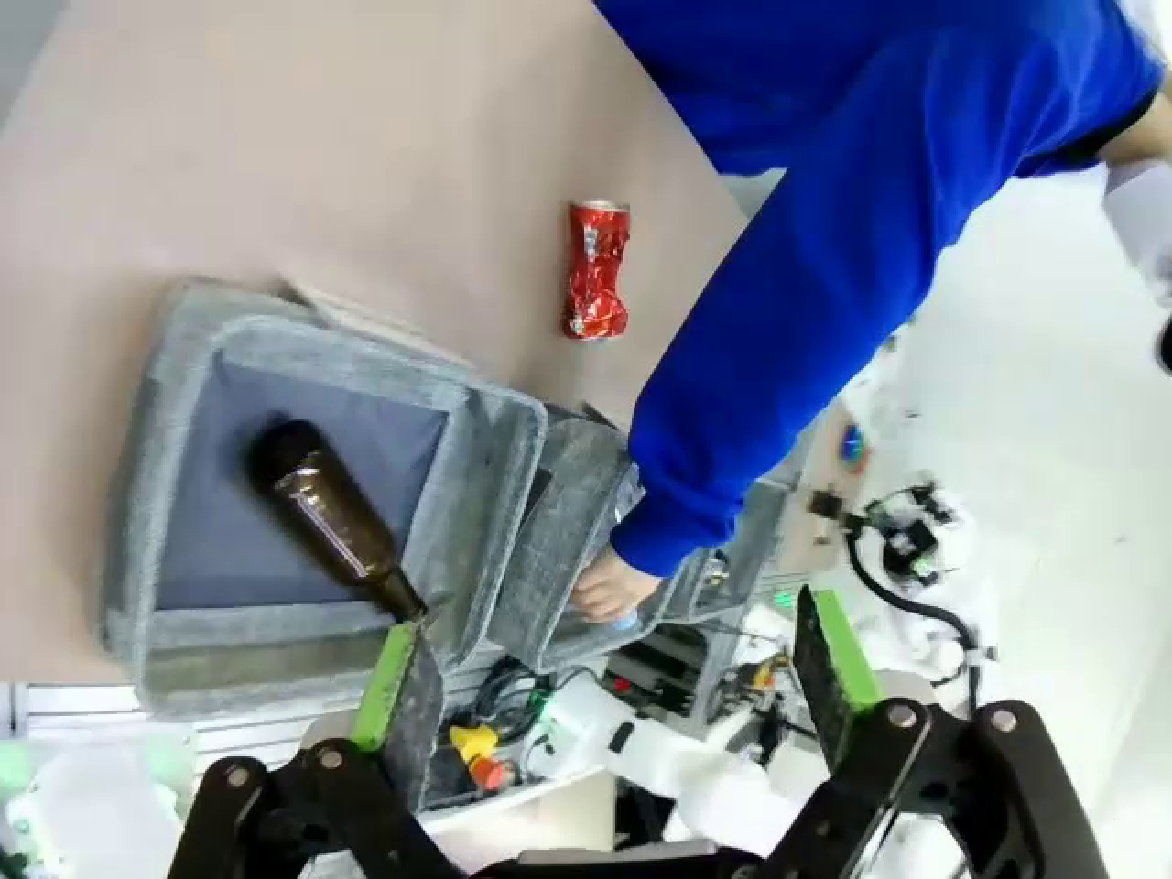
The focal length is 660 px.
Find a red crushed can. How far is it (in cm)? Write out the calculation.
Location: (596, 271)
Edge pixels: (596, 202), (596, 339)
Size in pixels = 339 − 202 = 137 px
Actual size ≈ 12.1 cm
Distance = focal length × actual size ÷ size in pixels = 660 × 12.1 ÷ 137 = 58.3 cm
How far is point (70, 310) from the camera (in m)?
0.257
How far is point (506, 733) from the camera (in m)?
0.983
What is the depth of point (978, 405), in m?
3.262
